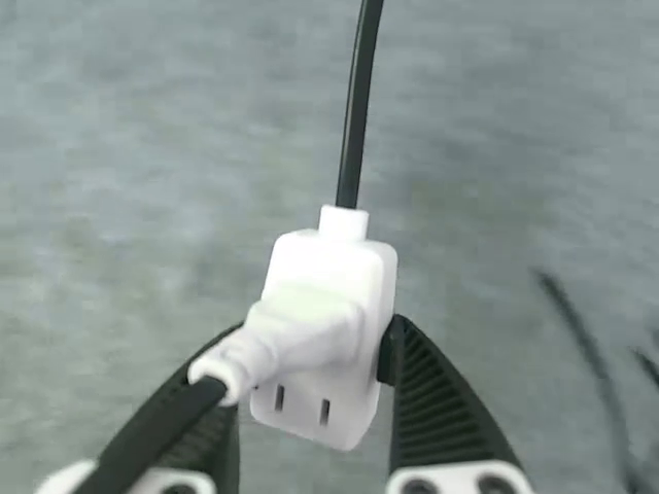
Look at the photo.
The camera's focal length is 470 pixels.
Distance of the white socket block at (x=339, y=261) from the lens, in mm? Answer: 125mm.
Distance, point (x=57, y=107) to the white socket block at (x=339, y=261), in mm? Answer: Roughly 173mm.
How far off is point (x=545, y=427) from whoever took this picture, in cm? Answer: Depth: 24.5cm.
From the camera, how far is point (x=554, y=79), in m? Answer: Depth: 0.250m.
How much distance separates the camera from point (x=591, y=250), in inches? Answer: Its depth is about 9.9in.
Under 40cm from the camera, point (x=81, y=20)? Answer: yes
